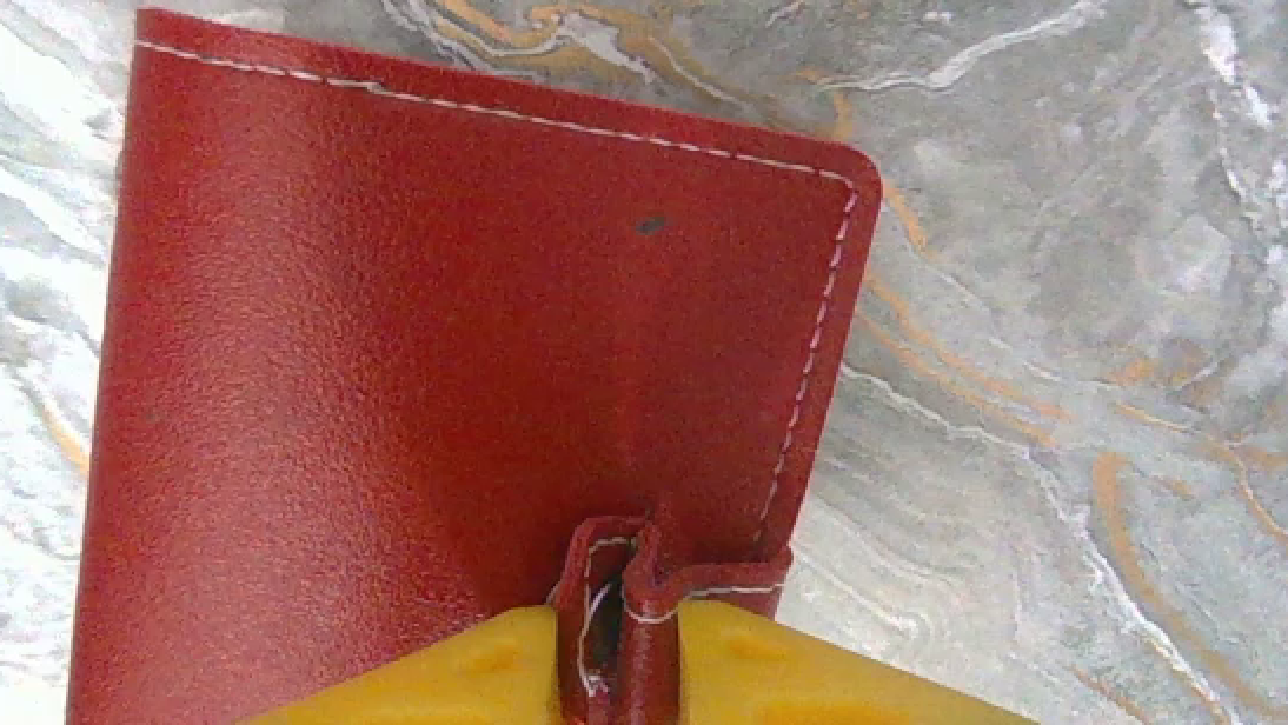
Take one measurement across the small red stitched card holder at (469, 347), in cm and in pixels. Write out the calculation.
Actual size ~ 7.7 cm
Edge pixels: (95, 434), (795, 514)
Size in pixels = sqrt((795 - 95)**2 + (514 - 434)**2) = 705 px
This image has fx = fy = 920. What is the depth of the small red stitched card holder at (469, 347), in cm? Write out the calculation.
Depth = focal length * actual size / size in pixels = 920 * 7.7 / 705 = 10.0 cm
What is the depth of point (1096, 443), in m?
0.109
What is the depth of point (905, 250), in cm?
10.5
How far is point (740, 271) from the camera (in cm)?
9.5
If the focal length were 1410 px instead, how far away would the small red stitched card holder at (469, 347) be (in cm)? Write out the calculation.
Depth = focal length * actual size / size in pixels = 1410 * 7.7 / 705 = 15.4 cm
